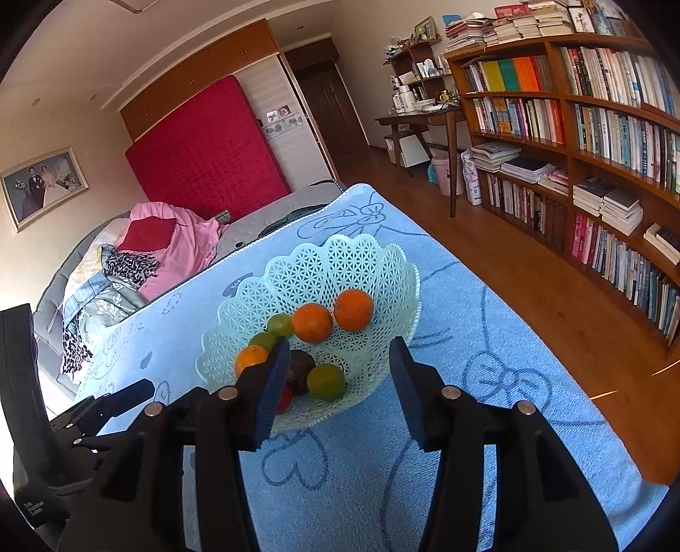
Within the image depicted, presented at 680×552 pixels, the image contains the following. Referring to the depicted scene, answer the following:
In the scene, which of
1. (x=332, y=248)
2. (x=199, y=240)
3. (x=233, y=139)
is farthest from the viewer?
(x=233, y=139)

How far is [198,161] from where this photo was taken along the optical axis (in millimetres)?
2597

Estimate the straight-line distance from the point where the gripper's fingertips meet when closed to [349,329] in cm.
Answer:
10.1

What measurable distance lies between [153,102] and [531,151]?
4.167 meters

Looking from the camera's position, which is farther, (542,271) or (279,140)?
(279,140)

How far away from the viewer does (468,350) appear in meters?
0.187

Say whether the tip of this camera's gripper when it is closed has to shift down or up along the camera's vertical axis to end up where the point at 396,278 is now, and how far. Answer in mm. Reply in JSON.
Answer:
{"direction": "up", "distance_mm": 36}

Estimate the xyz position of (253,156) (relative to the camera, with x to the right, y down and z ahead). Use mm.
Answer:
(-958, -1414, 2686)

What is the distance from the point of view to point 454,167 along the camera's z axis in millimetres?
1496

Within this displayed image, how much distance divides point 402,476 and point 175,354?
0.358 meters

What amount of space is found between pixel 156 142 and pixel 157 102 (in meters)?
0.666

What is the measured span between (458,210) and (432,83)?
1.120 m

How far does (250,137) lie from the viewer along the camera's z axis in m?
2.566

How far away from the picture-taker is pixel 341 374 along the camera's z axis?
0.618 feet

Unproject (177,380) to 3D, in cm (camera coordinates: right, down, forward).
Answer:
(-21.9, 14.0, 29.1)

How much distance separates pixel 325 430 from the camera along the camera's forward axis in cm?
17.7

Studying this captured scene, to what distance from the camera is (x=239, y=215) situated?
296.9cm

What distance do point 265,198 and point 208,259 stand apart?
4.995 ft

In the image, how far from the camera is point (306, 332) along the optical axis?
0.777ft

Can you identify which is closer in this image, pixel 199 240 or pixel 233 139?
pixel 199 240

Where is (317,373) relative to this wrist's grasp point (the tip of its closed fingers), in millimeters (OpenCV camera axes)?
(-16, 35, 59)

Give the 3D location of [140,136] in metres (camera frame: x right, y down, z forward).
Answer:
(-2.744, -1.991, 2.457)

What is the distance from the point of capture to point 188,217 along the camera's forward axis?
1960mm

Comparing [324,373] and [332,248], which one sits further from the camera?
[332,248]

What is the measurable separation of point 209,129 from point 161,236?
1.691m

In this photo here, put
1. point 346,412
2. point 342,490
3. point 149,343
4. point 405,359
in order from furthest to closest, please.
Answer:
point 149,343 > point 346,412 > point 342,490 > point 405,359

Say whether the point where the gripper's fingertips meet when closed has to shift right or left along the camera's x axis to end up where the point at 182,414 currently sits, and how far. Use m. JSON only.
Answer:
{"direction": "left", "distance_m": 0.054}
